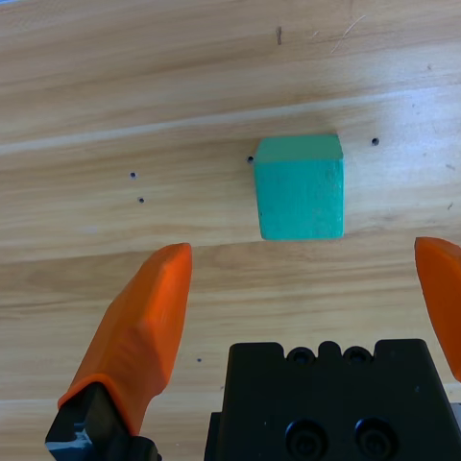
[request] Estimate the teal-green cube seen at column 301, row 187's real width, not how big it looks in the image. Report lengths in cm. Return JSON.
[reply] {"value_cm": 3.9}
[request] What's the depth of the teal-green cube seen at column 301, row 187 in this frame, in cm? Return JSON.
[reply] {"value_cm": 16.9}
